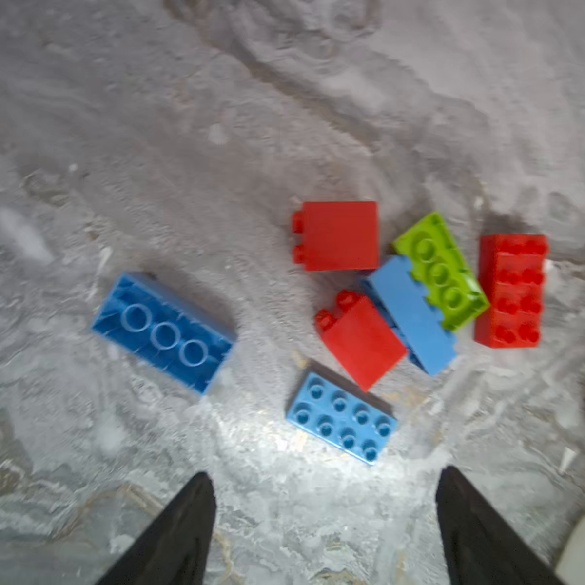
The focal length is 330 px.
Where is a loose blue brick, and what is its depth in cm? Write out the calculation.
Position in the image: (341, 424)
Endpoints: (297, 395), (386, 443)
Span in the image = sqrt((386 - 297)^2 + (443 - 395)^2) = 101 px
Physical span ≈ 6.3 cm
Distance from the camera = focal length * physical span / span in the image = 330 * 6.3 / 101 = 20.6 cm
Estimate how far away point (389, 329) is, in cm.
17.3
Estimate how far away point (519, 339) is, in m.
0.198
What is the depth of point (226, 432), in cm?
19.9
